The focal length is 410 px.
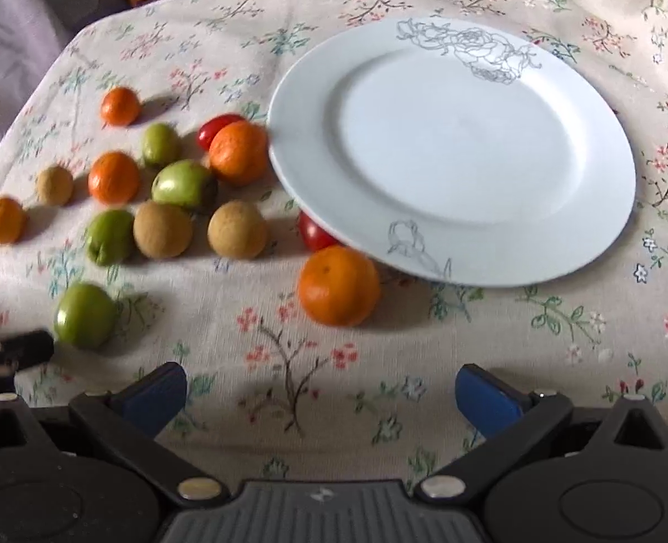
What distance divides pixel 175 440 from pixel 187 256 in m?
0.09

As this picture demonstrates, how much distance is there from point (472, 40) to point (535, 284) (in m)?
0.18

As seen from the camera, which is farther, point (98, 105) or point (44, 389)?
point (98, 105)

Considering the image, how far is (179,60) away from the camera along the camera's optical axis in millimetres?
286

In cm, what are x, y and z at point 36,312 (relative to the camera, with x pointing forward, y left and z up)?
(19.1, 16.9, -2.3)

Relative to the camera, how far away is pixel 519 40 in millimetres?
234

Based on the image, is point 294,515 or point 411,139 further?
point 411,139

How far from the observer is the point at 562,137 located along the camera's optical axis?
7.99 inches

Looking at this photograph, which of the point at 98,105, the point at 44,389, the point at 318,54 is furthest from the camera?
the point at 98,105

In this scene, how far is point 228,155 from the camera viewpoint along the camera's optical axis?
19.5 centimetres

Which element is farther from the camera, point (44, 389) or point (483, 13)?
point (483, 13)

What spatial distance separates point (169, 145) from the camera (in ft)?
0.71

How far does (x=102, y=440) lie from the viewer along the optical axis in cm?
6.6

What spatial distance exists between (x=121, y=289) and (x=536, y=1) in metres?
0.38

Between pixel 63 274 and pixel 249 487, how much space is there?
205 mm

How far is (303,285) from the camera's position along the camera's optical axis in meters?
0.16

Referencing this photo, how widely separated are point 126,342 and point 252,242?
0.08 m

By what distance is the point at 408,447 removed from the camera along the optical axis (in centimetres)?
14.6

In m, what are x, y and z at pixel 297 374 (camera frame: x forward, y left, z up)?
(0.164, 0.015, -0.042)

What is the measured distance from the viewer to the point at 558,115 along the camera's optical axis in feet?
0.69

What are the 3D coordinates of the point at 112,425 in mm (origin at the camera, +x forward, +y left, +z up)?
(72, 45, -32)

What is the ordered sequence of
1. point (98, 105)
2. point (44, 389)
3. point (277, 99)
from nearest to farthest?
point (44, 389) < point (277, 99) < point (98, 105)

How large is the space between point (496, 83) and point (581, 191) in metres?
0.10
